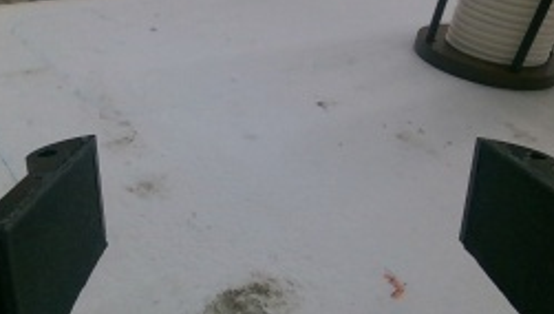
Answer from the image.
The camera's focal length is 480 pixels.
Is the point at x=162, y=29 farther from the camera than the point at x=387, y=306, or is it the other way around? the point at x=162, y=29
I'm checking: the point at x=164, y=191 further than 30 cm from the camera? nope
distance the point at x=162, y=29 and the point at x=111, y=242 23.4 cm
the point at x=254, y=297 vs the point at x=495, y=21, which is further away the point at x=495, y=21
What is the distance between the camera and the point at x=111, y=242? 16.9 cm
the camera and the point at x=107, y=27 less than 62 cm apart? yep
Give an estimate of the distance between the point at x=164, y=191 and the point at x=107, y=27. 20.6 cm
